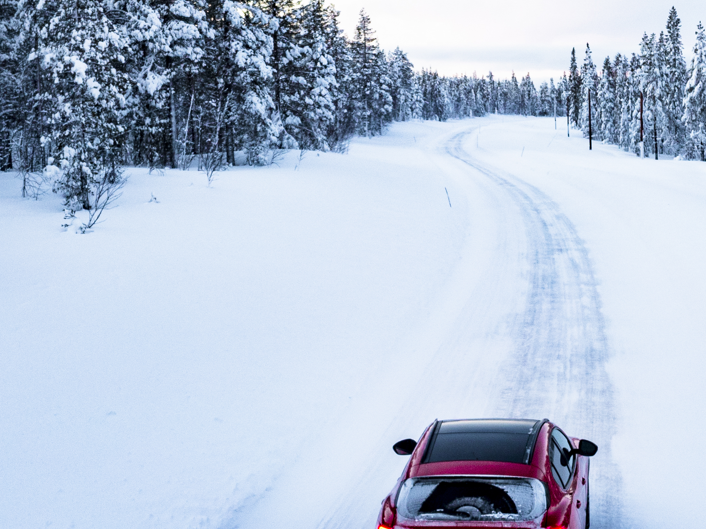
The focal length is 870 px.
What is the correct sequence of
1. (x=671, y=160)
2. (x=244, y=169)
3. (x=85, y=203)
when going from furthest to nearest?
(x=671, y=160)
(x=244, y=169)
(x=85, y=203)

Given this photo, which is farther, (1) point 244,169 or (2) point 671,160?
(2) point 671,160

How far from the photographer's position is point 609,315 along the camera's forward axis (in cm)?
1805

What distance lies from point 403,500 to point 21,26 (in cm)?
4327

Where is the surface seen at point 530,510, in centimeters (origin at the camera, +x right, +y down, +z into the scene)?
(138, 191, 664)

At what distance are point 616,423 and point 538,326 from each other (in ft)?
17.6

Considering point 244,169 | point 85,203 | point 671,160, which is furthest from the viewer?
point 671,160

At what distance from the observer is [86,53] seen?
29.4 metres

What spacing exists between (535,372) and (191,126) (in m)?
34.3

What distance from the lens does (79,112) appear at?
27.1 metres

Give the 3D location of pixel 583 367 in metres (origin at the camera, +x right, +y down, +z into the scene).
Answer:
(3.87, 1.74, 14.45)

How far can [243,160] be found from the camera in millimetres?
50592

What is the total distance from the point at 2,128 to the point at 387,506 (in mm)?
46249

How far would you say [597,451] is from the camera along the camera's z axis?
8335 millimetres

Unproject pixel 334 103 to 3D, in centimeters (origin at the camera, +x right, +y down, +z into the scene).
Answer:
(-140, -1317, 7303)

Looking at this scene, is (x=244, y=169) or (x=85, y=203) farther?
(x=244, y=169)

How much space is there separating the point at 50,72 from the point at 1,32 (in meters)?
12.7

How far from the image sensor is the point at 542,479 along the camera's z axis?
6931 mm

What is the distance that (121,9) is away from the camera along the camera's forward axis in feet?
111

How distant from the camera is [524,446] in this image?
742cm

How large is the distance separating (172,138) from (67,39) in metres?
12.0

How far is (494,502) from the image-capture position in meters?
6.77

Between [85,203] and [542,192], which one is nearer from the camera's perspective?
[85,203]
